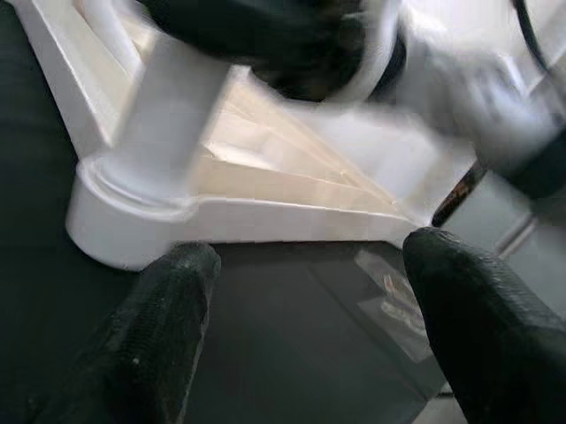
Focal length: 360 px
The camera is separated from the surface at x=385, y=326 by 12.6 inches.
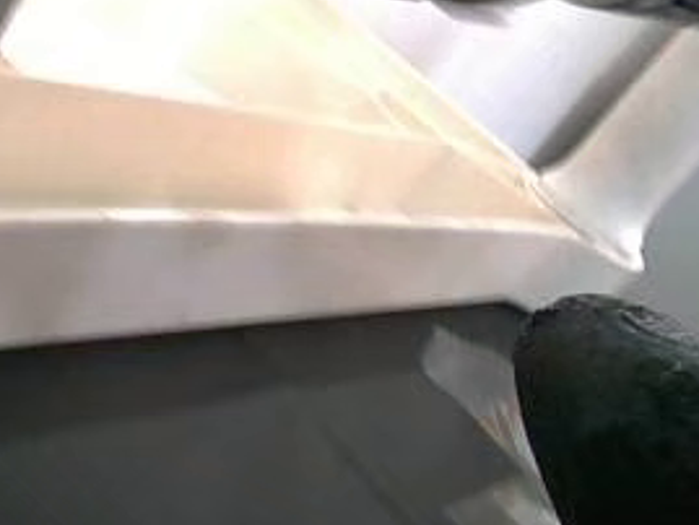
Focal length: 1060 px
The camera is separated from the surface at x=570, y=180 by 21.4 inches.
